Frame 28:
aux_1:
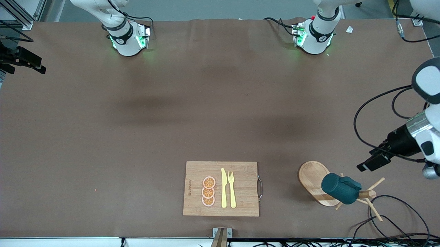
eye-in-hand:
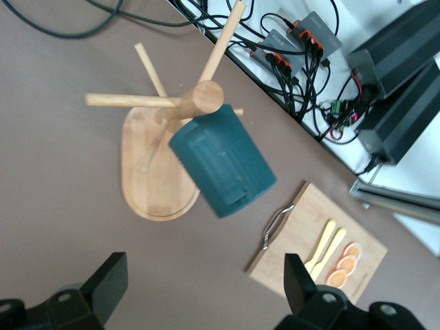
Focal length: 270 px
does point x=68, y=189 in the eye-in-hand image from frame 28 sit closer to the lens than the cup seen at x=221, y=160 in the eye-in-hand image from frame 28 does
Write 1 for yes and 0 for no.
0
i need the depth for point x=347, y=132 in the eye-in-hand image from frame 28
63.0cm
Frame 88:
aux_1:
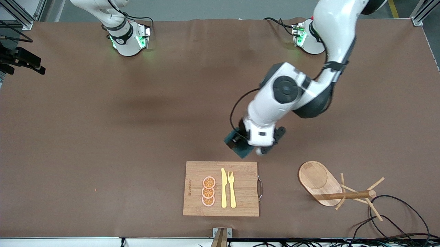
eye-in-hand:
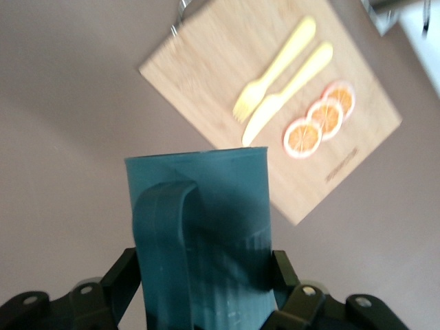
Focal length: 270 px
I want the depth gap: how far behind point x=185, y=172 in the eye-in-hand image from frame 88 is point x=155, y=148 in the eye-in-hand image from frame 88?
25.3cm
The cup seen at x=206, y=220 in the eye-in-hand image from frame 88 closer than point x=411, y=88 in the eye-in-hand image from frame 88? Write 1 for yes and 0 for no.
1
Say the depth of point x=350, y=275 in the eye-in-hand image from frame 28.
65.7cm
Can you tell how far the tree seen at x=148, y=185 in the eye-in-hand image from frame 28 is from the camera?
47.0cm
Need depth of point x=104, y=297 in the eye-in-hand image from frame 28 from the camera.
12.2cm
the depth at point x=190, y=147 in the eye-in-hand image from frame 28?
23.9cm
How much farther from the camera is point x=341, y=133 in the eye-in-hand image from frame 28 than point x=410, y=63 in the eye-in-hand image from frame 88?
20.8cm
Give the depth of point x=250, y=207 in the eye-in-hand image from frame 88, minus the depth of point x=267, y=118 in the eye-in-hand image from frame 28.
-42.1cm
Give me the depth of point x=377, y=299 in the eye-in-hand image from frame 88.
10.2cm
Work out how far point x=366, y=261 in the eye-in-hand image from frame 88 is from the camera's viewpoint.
51.3cm
